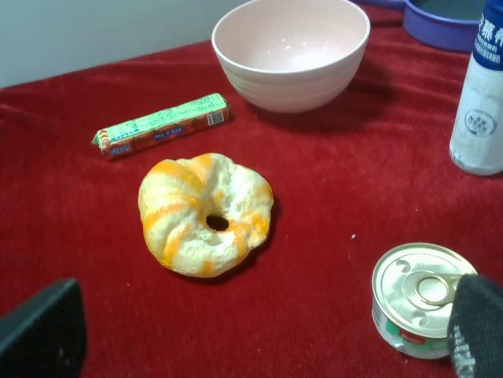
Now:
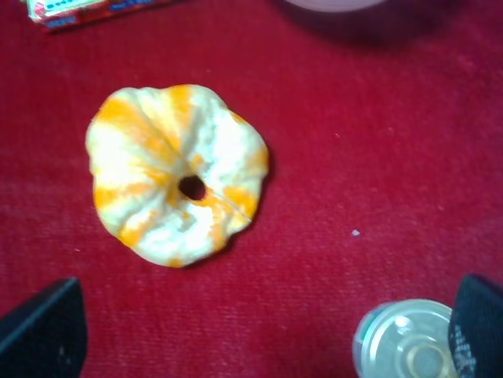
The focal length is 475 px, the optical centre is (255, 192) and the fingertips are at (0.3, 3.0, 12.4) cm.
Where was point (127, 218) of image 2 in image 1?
[169, 232]
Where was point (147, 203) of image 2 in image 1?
[183, 218]
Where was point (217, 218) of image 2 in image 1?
[238, 234]
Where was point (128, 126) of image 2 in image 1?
[168, 169]
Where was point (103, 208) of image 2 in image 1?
[150, 228]
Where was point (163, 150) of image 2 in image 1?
[194, 181]
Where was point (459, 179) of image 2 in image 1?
[424, 191]
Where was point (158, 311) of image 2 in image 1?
[196, 319]
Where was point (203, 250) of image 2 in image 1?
[230, 255]
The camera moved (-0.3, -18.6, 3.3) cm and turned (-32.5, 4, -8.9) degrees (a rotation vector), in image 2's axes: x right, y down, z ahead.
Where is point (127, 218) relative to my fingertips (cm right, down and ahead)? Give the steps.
Same point in image 1: (169, 232)
Lens distortion: small
Without the rotation = (169, 232) rotated by (32.5, -4, 8.9) degrees = (137, -78)
Disparity in y = -78 − 218 = -296 px
Pixels from centre = -78 − 192 = -270 px
Depth = (focal length × move down − pixels from centre × move ahead) ÷ disparity = (475 × (-18.6) − (-270) × 3.3) ÷ (-296) = (-8835 − (-891)) ÷ (-296) = -7944 ÷ (-296) = 26.8 cm
Right of the camera = (x − centre x) × depth ÷ focal length = (127 − 255) × 26.8 ÷ 475 = -7.2 cm
Down from the camera = (y − centre y) × depth ÷ focal length = (218 − 192) × 26.8 ÷ 475 = 1.5 cm
From the fingertips = (right, down, depth) − fingertips = (-7.2, 1.5, 26.8) − (0.3, 3.0, 12.4) = (-7.5, -1.5, 14.4) cm
Between the fingers? no
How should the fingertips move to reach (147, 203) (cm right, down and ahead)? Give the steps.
Same point in image 1: (183, 218)
Lens distortion: small
Without the rotation = (183, 218) rotated by (32.5, -4, 8.9) degrees = (154, -94)
Disparity in y = -94 − 203 = -297 px
Pixels from centre = -94 − 192 = -286 px
Depth = (focal length × move down − pixels from centre × move ahead) ÷ disparity = (475 × (-18.6) − (-286) × 3.3) ÷ (-297) = (-8835 − (-943.8)) ÷ (-297) = -7891.2 ÷ (-297) = 26.6 cm
Right of the camera = (x − centre x) × depth ÷ focal length = (147 − 255) × 26.6 ÷ 475 = -6.0 cm
Down from the camera = (y − centre y) × depth ÷ focal length = (203 − 192) × 26.6 ÷ 475 = 0.6 cm
From the fingertips = (right, down, depth) − fingertips = (-6.0, 0.6, 26.6) − (0.3, 3.0, 12.4) = (-6.3, -2.4, 14.2) cm
Between the fingers? no
